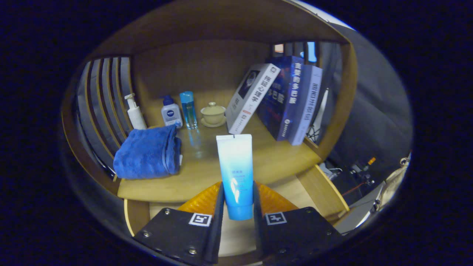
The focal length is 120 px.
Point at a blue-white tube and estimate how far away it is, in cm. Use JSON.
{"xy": [235, 174], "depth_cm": 12.0}
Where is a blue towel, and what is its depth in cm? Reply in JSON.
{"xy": [148, 153], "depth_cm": 19.8}
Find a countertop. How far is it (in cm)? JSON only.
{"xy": [207, 174], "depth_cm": 24.1}
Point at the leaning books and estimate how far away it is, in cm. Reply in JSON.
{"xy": [284, 99], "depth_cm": 27.6}
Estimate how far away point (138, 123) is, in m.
0.283
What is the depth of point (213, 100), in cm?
43.2
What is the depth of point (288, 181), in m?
0.347
